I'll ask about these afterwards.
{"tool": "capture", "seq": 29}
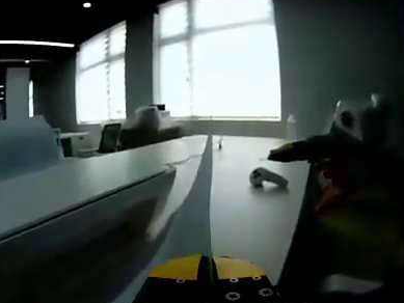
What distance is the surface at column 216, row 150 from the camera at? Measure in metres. 1.40
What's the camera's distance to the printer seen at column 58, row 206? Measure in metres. 0.21
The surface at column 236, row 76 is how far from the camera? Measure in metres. 2.44
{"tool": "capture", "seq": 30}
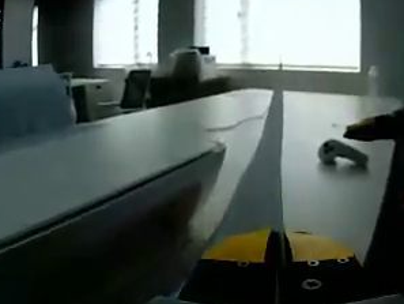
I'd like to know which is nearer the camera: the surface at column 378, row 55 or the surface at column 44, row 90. surface at column 44, row 90
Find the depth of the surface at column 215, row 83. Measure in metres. 2.73
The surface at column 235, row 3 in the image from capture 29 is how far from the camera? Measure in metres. 2.24
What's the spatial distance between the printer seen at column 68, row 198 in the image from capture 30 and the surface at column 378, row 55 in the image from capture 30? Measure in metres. 2.25
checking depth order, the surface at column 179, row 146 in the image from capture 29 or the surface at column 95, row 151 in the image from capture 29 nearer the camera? surface at column 179, row 146 in the image from capture 29
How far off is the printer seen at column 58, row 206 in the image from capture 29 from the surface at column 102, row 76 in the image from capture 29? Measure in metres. 4.21
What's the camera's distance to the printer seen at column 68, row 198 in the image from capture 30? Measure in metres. 0.26
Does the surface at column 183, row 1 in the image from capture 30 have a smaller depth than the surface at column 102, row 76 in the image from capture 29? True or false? true
